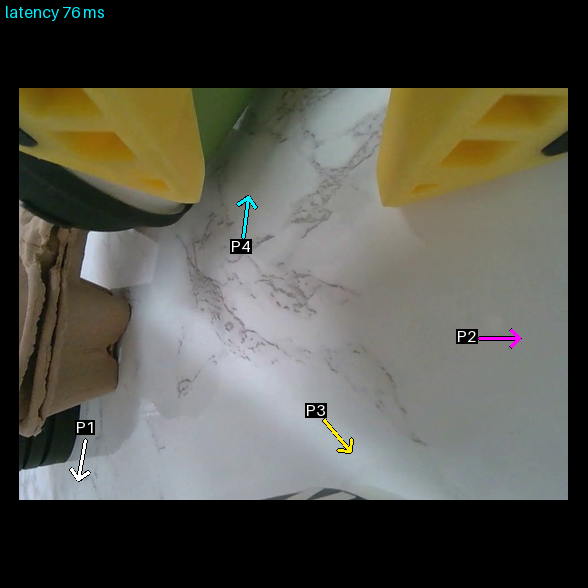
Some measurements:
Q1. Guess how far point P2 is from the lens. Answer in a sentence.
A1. The distance from the camera to point P2 comes out to 72 millimeters.

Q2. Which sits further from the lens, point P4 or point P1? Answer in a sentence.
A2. Between point P4 and point P1, the one that lies farther from the camera is point P1.

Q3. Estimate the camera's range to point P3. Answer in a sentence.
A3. Point P3 has a depth from the camera of 97 millimeters.

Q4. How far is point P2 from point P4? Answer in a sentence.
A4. The direct distance between point P2 and point P4 works out to 110 millimeters.

